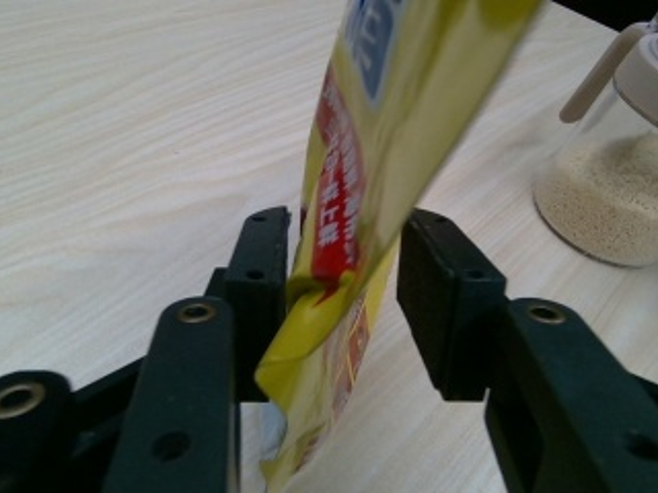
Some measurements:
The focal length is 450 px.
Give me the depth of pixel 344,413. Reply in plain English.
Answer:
The estimated depth of pixel 344,413 from the camera is 163 mm.
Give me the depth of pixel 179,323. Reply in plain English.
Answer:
The estimated depth of pixel 179,323 from the camera is 70 mm.
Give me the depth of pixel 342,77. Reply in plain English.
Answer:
The estimated depth of pixel 342,77 from the camera is 69 mm.
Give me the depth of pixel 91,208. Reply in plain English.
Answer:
The estimated depth of pixel 91,208 from the camera is 201 mm.
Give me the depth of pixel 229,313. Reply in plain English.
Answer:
The estimated depth of pixel 229,313 from the camera is 73 mm.
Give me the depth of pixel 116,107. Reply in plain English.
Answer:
The estimated depth of pixel 116,107 from the camera is 251 mm.
